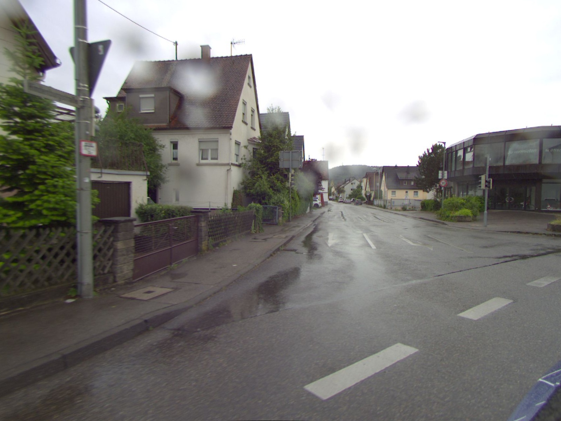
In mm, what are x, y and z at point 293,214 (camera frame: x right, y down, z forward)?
(910, 255, 25015)

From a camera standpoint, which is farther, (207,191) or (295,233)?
(207,191)

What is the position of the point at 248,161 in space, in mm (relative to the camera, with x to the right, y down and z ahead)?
(-2265, -3315, 24277)

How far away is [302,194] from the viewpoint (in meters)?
29.0

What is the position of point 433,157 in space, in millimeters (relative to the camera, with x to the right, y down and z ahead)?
(19258, -6396, 44392)

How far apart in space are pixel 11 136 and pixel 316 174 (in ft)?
129

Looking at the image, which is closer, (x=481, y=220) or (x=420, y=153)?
(x=481, y=220)

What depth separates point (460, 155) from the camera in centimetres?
3917

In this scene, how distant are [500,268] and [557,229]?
47.7 ft

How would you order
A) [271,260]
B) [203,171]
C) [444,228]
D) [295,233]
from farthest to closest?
[203,171] → [444,228] → [295,233] → [271,260]

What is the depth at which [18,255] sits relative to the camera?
13.8ft

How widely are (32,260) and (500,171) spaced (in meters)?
36.6

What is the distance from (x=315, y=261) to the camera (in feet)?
28.2

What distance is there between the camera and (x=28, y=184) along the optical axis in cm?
525

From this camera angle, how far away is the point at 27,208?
5.06 meters

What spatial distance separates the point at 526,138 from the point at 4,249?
3701 cm

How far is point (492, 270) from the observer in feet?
25.9

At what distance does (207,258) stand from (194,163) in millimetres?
13538

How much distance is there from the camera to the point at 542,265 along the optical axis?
8662mm

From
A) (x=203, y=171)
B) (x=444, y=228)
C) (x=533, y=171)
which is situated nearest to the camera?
(x=444, y=228)

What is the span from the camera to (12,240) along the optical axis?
16.1 ft

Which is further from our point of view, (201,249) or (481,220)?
(481,220)

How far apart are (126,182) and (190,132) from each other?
11.2 m
